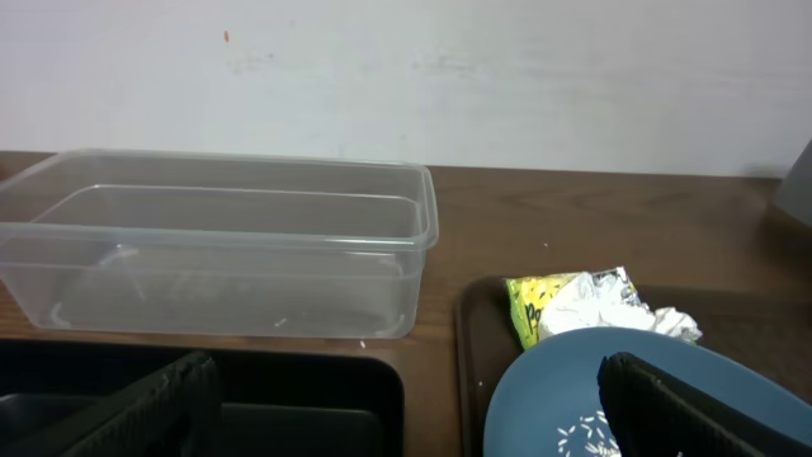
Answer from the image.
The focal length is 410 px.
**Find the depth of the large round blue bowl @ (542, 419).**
~25.3 centimeters

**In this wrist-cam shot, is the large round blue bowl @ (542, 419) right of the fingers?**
yes

